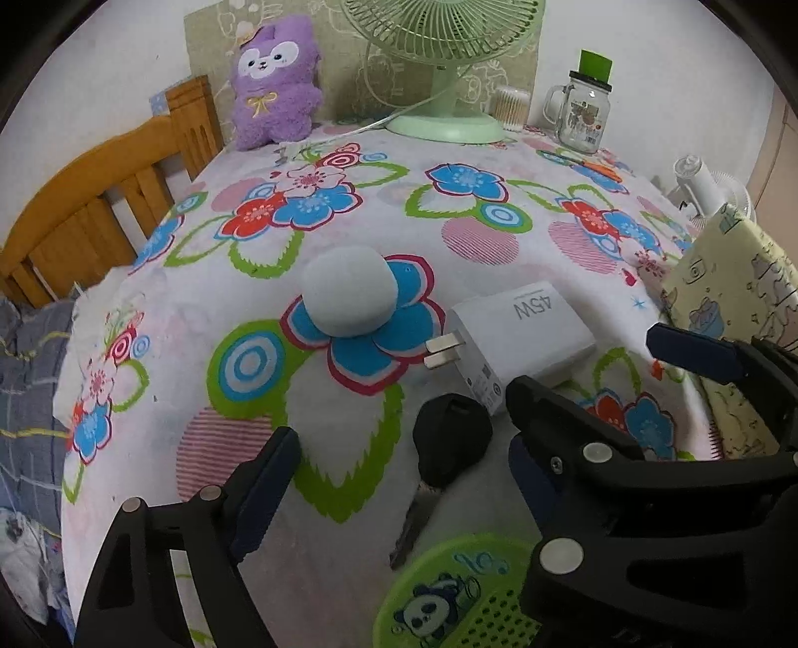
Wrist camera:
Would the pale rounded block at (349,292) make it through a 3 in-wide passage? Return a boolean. True
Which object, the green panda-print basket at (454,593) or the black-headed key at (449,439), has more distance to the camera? The black-headed key
